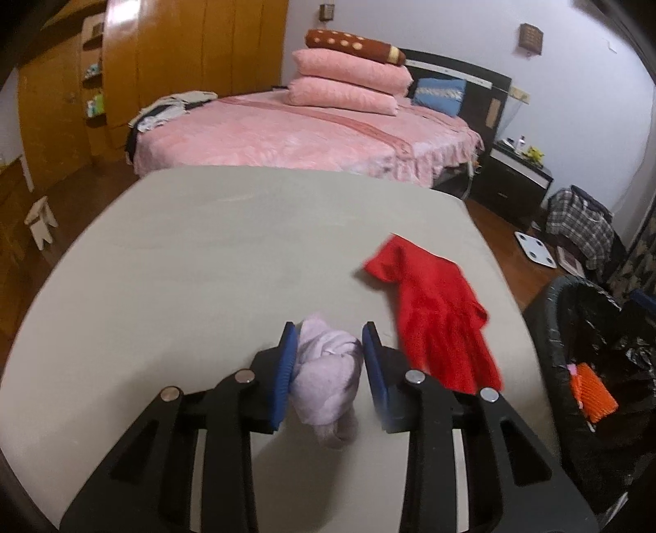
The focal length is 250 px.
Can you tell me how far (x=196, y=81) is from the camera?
1981 mm

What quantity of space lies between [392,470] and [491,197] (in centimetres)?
185.9

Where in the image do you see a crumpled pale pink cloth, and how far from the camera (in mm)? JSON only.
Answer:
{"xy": [323, 376], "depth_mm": 96}

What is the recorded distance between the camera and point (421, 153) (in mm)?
886

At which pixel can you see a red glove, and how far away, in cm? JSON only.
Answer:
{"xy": [438, 315], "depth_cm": 19.3}

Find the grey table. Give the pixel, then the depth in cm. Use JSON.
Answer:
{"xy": [204, 262], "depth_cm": 22.0}

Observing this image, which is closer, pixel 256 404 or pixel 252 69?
pixel 256 404

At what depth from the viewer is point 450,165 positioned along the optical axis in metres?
1.176

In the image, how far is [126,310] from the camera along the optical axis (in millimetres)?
168

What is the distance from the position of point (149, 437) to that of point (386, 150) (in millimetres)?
855

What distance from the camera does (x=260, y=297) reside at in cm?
20.0

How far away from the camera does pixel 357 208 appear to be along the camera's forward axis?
0.313 m

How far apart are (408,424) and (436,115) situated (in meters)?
1.874

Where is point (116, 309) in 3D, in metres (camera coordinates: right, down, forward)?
(-0.194, 0.037, 0.166)

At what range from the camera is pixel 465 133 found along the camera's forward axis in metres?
1.306

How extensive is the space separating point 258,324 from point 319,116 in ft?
3.373

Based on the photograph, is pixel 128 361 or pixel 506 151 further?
pixel 506 151

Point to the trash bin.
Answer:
[586,328]

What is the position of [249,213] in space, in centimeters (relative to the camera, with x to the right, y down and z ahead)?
(-9.6, -6.6, 28.3)

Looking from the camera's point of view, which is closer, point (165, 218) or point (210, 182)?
point (165, 218)

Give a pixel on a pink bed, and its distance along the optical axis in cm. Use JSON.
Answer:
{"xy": [303, 135], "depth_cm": 69.5}

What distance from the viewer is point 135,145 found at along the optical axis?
1044mm
